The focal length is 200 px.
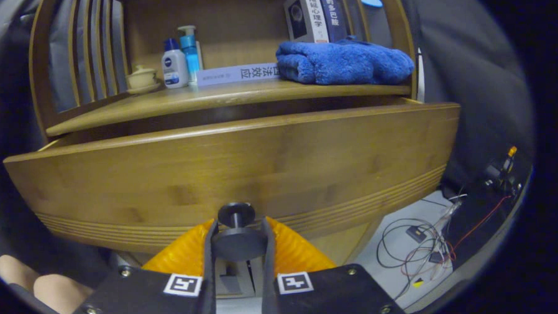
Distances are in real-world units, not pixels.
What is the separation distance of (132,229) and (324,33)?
0.465 metres

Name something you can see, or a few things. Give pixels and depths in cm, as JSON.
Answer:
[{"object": "countertop", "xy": [212, 96], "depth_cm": 19.0}]

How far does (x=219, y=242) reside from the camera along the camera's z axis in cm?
10.3

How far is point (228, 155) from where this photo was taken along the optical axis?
12.4cm

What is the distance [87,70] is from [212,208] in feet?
1.243

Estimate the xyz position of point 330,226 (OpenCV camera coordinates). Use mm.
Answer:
(48, 70, 168)

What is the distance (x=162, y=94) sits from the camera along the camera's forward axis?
0.940 ft

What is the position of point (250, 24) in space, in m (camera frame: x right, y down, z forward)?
(-0.059, -0.405, 0.431)

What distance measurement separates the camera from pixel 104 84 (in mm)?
278

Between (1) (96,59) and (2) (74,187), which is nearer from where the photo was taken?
(2) (74,187)

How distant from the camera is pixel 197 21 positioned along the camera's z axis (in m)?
0.389

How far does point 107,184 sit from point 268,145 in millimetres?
124

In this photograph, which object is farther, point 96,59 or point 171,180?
point 96,59

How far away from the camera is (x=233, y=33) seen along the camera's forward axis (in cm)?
43.5

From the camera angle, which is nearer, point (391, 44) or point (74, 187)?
point (74, 187)

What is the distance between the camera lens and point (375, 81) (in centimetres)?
22.5

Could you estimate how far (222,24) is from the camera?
0.413 meters

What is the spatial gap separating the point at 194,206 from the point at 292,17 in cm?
51.1
